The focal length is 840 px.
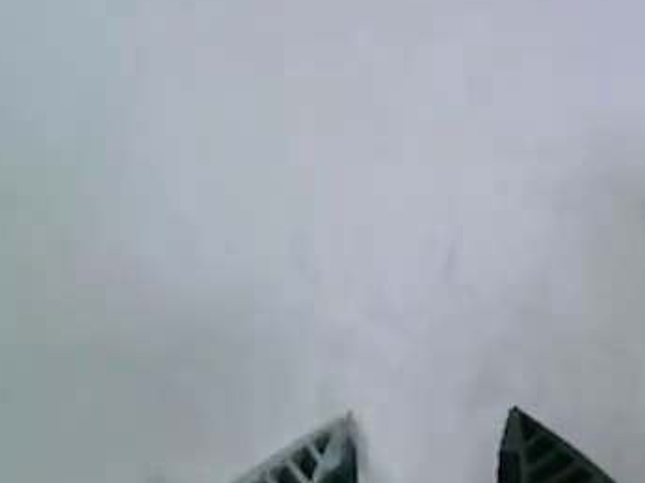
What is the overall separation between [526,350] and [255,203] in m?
0.082

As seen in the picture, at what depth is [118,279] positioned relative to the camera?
228mm

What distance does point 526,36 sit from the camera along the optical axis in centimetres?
23.9

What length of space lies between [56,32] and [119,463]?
0.127 metres

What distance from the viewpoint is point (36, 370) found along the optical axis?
22.2 cm

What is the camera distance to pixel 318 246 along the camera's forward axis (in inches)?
8.86

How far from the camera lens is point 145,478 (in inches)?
8.26

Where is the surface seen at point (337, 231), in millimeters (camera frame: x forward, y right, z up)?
(226, 4, 3)

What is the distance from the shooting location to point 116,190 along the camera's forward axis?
237 mm

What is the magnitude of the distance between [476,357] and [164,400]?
3.14 inches

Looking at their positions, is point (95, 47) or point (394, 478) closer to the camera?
point (394, 478)

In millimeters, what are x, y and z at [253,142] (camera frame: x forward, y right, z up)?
(237, -19, 27)

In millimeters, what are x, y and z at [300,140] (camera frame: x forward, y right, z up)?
(236, -6, 28)

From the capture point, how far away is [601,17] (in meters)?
0.239

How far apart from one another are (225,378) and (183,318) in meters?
0.020

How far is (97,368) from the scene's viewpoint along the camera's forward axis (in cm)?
22.0

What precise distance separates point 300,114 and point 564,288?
8.7cm

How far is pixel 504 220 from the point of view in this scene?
0.728 feet

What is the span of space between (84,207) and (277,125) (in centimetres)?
5.7
